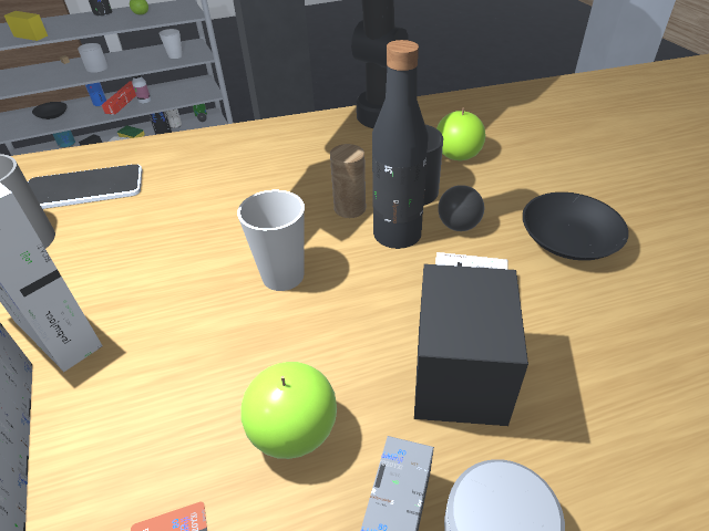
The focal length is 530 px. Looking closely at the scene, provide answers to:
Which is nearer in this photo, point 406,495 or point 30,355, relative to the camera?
point 406,495

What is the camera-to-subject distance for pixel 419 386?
0.437 metres

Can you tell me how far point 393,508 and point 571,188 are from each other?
0.519 m

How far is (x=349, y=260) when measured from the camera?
0.627 metres

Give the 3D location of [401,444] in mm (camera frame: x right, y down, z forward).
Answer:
(37, 138, 409)

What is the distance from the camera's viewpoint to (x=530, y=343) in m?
0.529

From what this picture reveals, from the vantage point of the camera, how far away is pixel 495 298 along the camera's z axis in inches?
17.64

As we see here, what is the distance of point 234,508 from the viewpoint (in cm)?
42.7

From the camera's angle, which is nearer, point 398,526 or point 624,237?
point 398,526

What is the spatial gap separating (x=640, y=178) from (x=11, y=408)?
778 mm

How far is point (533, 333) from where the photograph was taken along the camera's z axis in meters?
0.538

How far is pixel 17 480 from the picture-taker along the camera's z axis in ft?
1.427

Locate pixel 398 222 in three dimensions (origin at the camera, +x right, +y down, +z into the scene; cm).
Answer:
(5.1, -4.9, 61.1)

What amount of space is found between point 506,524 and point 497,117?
66.5 centimetres

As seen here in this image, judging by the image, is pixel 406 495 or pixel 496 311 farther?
pixel 496 311

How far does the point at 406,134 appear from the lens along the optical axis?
0.538 metres

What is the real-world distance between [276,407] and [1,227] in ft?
0.816
